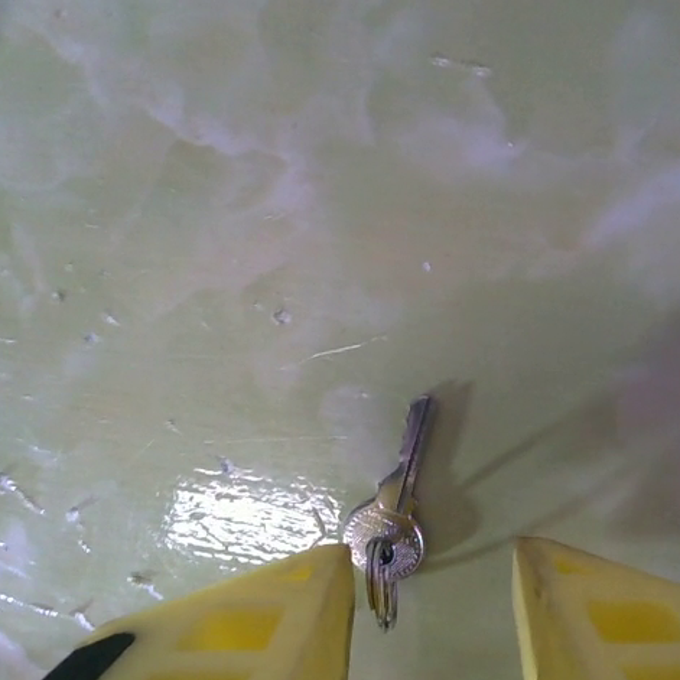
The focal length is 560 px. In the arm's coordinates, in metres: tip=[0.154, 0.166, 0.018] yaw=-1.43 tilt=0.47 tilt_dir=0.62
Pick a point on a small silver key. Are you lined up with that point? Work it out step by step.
Small silver key: at (407, 469)
Spot straight below the gripper: (444, 547)
Gap right in the image ≈ -0.007 m
Gap up in the image ≈ 0.014 m
Image right, in the arm's axes = (cos(yaw), sin(yaw)) = (cos(-1.43), sin(-1.43)) = (0.140, -0.990)
Image up, in the arm's axes = (-sin(yaw), cos(yaw)) = (0.990, 0.140)
Move = gap right × image right + gap up × image up = -0.007 × (0.140, -0.990) + 0.014 × (0.990, 0.140) = (0.013, 0.009) m
New position = tip + move = (0.154, 0.166) + (0.013, 0.009) = (0.167, 0.175) m
Distance to move = √(0.013² + 0.009²) = 0.016 m
Lined up (within 0.02 m)? 0.016 < 0.02, so yes
